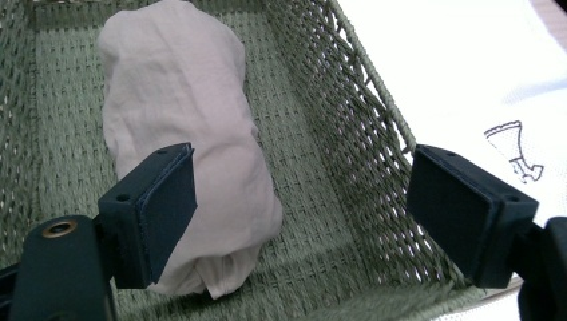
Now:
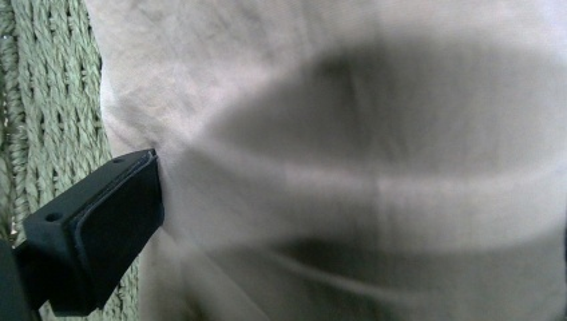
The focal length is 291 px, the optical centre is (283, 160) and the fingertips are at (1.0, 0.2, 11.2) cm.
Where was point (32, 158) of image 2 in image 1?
[44, 170]
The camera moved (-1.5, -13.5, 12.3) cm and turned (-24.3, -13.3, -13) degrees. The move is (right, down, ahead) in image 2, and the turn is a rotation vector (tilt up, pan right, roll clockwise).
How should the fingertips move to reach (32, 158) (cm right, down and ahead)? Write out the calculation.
Match in image 1: (44, 170)
Lens distortion: small
Without the rotation = (44, 170) rotated by (24.3, 13.3, 13) degrees = (139, 2)
Parallax in y = 2 − 158 = -156 px
Pixels from centre = 2 − 160 = -158 px
Depth = (focal length × move down − pixels from centre × move ahead) / parallax = (291 × (-13.5) − (-158) × 12.3) / (-156) = (-3928.5 − (-1943.4)) / (-156) = -1985.1 / (-156) = 12.7 cm
Right of the camera ≈ -11.1 cm
Down from the camera ≈ -0.1 cm
From the fingertips = (right, down, depth) − fingertips = (-11.1, -0.1, 12.7) − (1.0, 0.2, 11.2) = (-12.1, -0.3, 1.5) cm
If I closed now, would that point be between the fingertips? no
